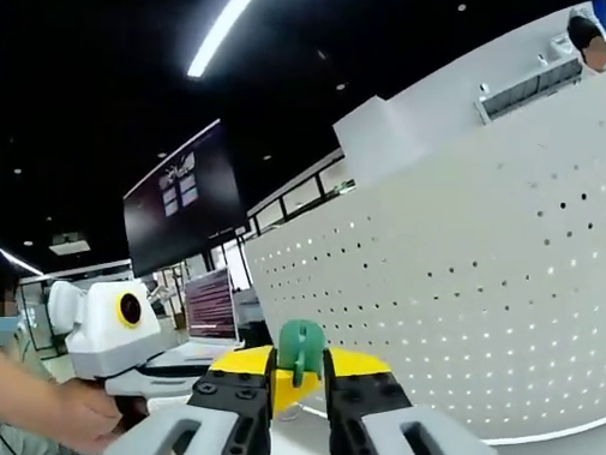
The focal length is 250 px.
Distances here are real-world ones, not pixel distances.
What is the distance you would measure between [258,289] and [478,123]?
8.490 feet

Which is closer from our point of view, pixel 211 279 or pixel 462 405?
pixel 462 405

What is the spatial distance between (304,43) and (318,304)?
236.4 cm

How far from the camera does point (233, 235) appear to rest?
63.8cm

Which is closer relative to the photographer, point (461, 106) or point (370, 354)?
point (370, 354)

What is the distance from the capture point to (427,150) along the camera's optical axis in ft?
7.814

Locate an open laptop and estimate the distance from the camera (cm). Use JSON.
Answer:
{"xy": [211, 306], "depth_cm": 77.1}

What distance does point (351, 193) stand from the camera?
297mm

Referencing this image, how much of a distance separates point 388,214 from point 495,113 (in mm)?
2419

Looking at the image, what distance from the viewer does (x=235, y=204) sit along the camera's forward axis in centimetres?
63.7

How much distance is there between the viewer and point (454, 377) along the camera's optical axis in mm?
216

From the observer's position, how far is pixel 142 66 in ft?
5.018

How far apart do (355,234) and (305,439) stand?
0.364 m

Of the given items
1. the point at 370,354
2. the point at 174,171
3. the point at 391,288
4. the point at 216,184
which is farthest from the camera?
the point at 174,171

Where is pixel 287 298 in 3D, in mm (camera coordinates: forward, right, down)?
(416, -26, 119)

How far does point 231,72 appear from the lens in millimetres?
2027

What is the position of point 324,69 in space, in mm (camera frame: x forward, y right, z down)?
(2231, 233, -1618)

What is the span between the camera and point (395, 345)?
274 millimetres
